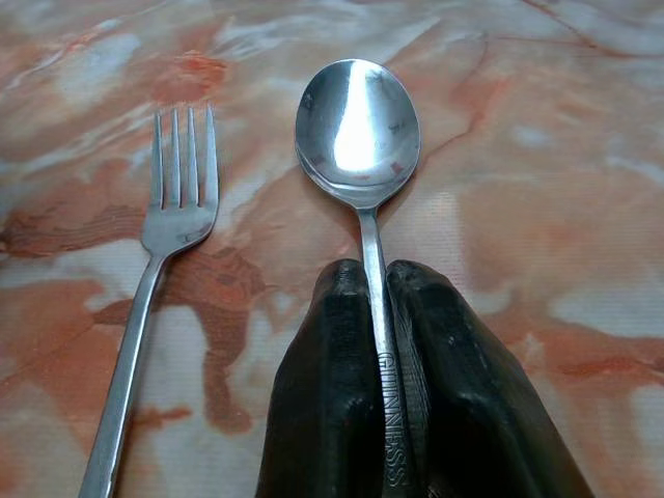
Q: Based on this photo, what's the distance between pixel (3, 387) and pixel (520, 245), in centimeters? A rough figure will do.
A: I'd say 13 cm.
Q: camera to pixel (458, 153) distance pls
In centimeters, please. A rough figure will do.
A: 13 cm from the camera.
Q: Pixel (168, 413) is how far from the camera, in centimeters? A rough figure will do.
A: 9 cm.
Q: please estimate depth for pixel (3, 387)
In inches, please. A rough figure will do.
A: Somewhere near 4 in.
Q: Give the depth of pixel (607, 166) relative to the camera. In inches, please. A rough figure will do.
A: 5 in from the camera.
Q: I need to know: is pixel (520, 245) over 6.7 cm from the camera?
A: yep
